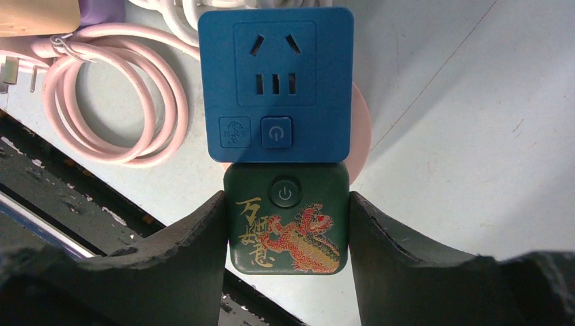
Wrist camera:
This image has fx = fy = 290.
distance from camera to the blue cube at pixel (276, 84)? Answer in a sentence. The blue cube at pixel (276, 84) appears at a camera distance of 11.3 cm.
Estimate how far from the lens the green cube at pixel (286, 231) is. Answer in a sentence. The green cube at pixel (286, 231) has a depth from the camera of 13.1 cm.
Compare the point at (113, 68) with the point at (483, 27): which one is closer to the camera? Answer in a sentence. Looking at the point at (113, 68) and the point at (483, 27), what sits nearer the lens is the point at (483, 27).
